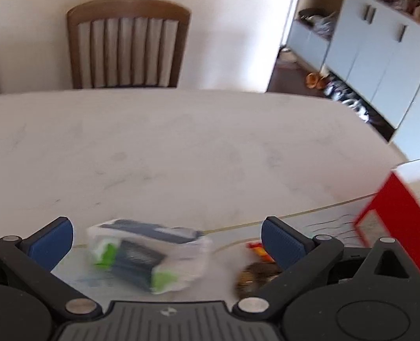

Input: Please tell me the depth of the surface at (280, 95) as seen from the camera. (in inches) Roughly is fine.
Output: Its depth is about 24 inches.
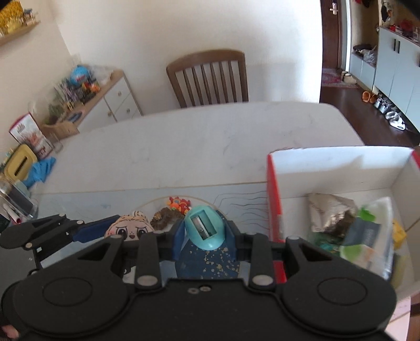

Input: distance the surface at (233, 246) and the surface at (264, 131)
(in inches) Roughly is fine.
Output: My estimate is 15 inches.
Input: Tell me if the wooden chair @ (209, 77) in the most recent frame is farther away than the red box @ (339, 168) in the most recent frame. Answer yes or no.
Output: Yes.
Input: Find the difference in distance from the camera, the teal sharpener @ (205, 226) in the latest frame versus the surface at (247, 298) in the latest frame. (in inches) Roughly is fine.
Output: 3 inches behind.
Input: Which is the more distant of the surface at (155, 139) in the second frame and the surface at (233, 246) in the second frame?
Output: The surface at (155, 139) in the second frame is further.
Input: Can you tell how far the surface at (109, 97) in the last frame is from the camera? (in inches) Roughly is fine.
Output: Maybe 37 inches.
